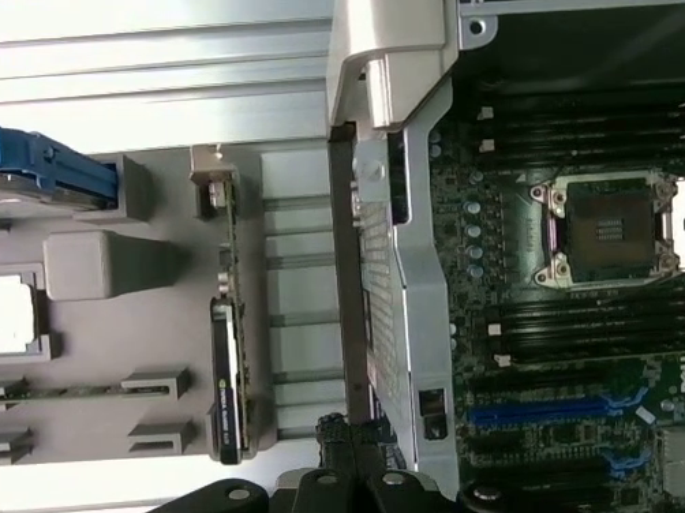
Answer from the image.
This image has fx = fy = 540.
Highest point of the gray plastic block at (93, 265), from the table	14.7 centimetres
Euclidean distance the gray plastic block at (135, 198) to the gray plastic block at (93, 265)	12.6 centimetres
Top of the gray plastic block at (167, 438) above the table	2.9 centimetres
